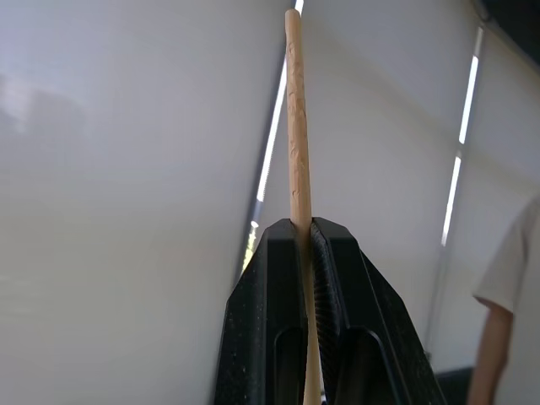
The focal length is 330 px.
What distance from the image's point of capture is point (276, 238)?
3.15 inches

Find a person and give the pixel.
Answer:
(506,288)

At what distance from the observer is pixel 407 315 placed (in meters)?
0.065

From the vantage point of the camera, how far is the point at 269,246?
0.252 feet

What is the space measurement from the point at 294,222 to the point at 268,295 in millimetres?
35

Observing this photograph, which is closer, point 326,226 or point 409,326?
point 409,326

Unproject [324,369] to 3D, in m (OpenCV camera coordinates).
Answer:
(0.012, 0.037, 0.073)

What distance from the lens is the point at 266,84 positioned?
82.8 cm

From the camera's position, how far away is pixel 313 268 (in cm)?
9.0

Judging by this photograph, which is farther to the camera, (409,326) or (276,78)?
(276,78)

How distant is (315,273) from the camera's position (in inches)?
3.36

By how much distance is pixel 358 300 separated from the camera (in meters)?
0.064

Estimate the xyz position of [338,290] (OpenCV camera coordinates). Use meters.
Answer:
(0.014, 0.017, 0.066)

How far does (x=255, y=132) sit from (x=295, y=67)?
2.390 feet

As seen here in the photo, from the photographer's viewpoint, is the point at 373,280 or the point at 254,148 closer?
the point at 373,280

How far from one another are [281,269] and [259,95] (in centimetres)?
80.4

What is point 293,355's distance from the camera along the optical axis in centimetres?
6.1
